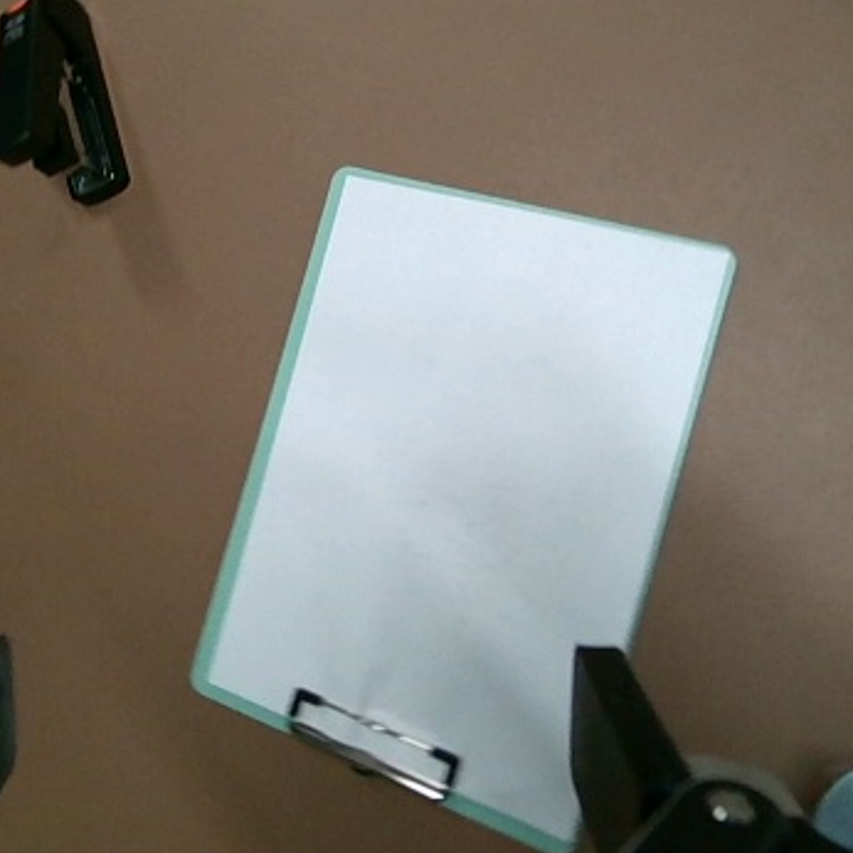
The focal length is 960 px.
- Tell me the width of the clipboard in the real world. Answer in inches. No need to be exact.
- About 9 inches, judging by the image.
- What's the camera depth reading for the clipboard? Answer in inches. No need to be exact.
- That's 20 inches.
